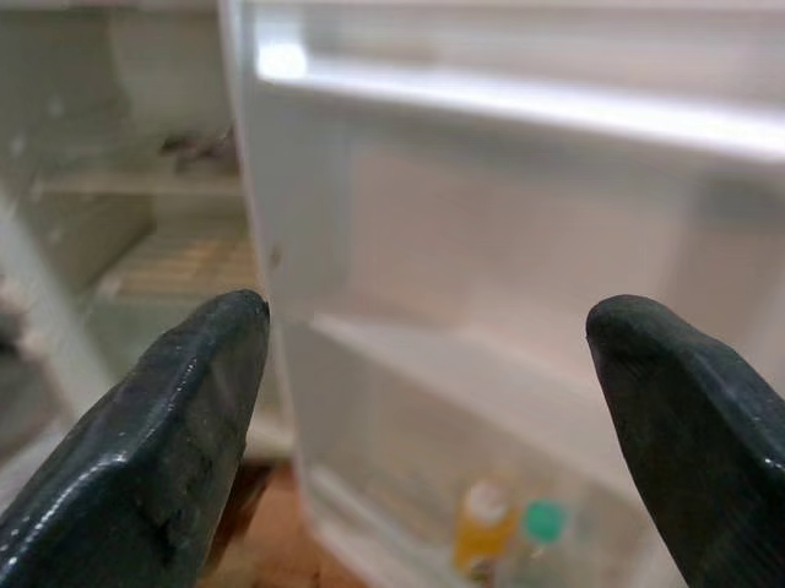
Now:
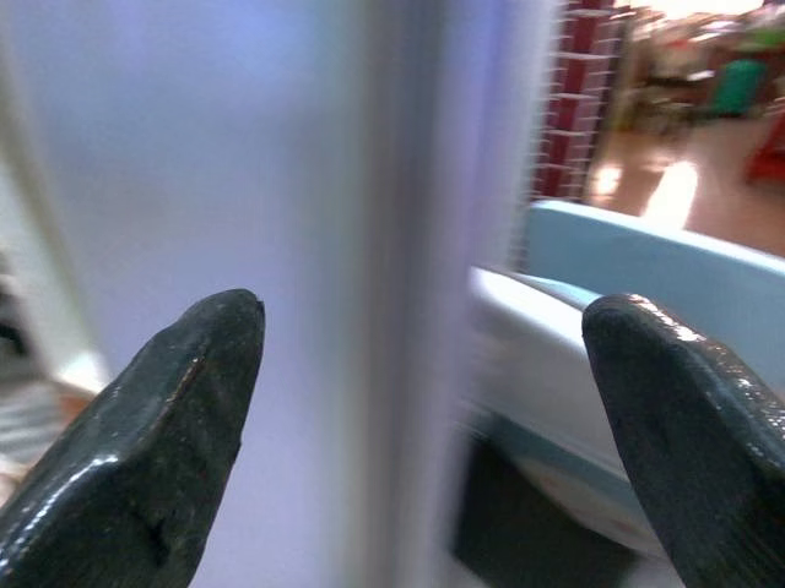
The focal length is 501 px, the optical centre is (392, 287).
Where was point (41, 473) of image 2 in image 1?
on the gripper
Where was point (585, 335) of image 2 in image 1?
on the gripper
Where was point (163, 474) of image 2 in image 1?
on the gripper
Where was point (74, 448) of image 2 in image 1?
on the gripper
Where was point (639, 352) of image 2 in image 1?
on the gripper
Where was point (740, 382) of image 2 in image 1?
on the gripper
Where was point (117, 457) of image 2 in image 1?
on the gripper
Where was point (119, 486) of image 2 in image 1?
on the gripper
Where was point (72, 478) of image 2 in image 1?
on the gripper
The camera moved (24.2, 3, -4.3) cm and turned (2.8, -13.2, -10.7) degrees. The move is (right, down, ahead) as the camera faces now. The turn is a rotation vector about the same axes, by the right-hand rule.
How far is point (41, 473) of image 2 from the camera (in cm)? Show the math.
In image 1: it moves with the camera, so can't triangulate
Depth by eye ≈ 5.5 cm
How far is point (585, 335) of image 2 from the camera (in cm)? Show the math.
In image 1: it moves with the camera, so can't triangulate
Depth by eye ≈ 10.1 cm
